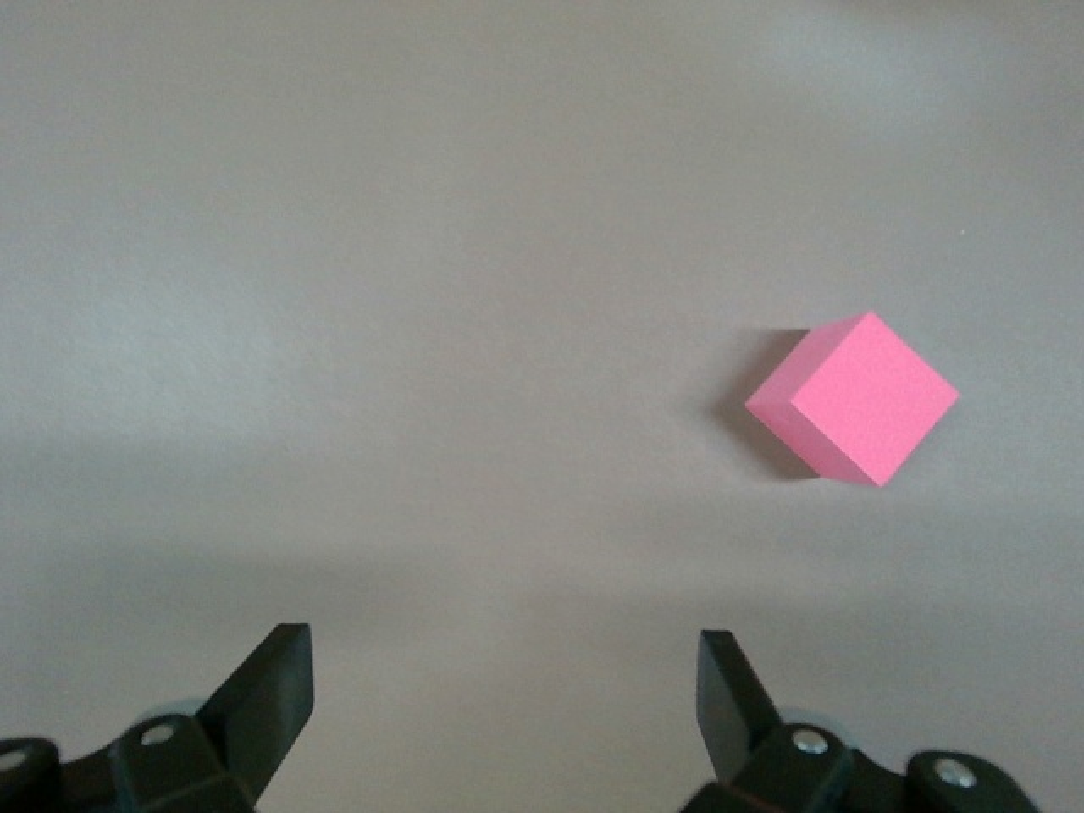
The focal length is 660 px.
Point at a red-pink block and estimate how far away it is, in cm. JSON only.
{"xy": [852, 398], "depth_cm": 29.8}
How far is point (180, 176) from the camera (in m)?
0.349
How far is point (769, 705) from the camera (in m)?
0.117
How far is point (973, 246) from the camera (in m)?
0.373
